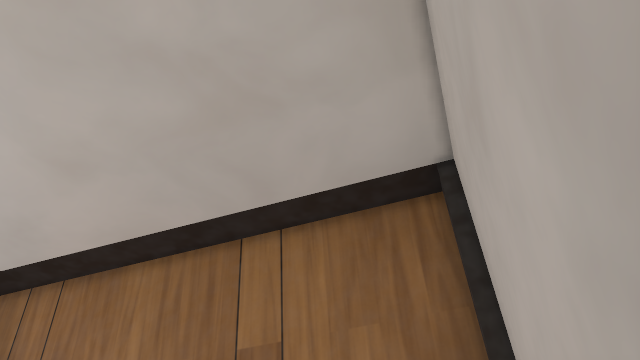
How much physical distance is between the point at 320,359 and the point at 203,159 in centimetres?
62.1

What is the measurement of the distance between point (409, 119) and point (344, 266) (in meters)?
0.481

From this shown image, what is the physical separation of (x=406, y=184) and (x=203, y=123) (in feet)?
2.032

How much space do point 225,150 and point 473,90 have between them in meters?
0.817

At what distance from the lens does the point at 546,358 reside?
2.001 ft

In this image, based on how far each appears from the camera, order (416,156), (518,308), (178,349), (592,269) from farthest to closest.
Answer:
(178,349) > (416,156) > (518,308) > (592,269)

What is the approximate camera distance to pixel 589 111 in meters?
0.251

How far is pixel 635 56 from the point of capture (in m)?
0.188

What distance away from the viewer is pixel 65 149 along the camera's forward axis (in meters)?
1.297

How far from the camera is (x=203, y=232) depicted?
1.624m

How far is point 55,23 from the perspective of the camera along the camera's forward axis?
3.341ft

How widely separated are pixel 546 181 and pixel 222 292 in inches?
52.00

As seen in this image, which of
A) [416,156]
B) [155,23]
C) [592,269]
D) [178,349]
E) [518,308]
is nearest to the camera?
[592,269]

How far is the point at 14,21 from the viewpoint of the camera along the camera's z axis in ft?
3.312

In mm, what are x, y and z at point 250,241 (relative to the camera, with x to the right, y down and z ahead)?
(-229, 203, 1647)

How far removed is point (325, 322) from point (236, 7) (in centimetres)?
85.6

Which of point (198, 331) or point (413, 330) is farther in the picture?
point (198, 331)

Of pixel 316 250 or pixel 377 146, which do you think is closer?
pixel 377 146

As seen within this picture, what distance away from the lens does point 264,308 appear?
4.852ft

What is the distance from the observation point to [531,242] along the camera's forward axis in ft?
1.674

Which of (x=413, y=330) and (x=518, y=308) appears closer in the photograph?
(x=518, y=308)

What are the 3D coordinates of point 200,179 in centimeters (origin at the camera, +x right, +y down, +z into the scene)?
(-33.9, -0.1, 142.0)

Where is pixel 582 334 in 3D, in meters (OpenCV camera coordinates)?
(0.204, 0.120, 0.388)
